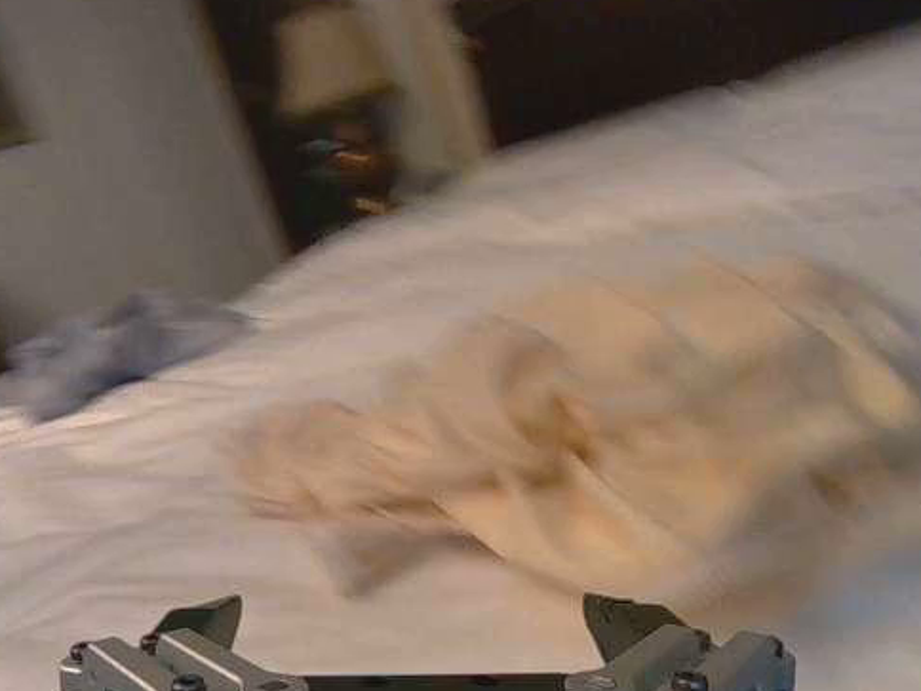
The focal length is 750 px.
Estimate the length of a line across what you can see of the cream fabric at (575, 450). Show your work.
True size ≈ 39.2 cm
Edges: (251, 502), (916, 396)
Apparent size = √((916 - 251)² + (502 - 396)²) = 673 px
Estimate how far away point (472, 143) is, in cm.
267.2
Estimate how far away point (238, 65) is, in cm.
373.8
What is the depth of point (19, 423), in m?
1.169
